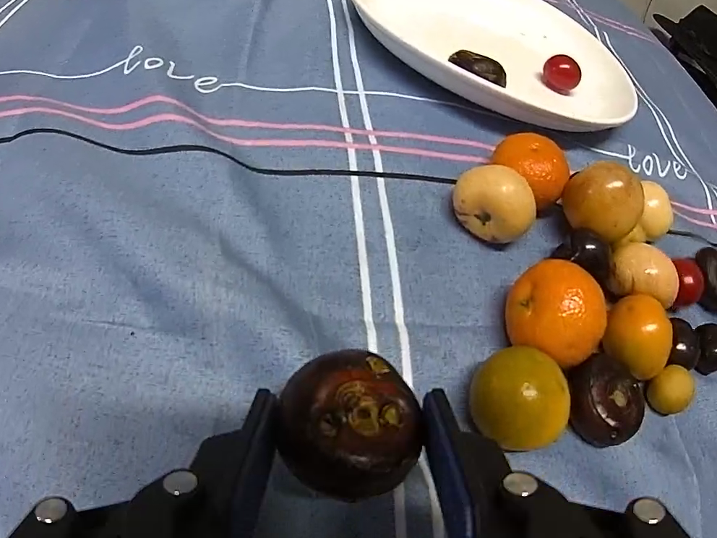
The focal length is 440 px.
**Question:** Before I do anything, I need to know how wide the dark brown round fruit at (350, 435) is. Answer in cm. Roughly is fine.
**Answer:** 4

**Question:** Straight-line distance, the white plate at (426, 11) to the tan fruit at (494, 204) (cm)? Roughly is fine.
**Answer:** 24

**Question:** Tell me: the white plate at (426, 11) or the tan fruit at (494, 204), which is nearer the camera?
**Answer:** tan fruit

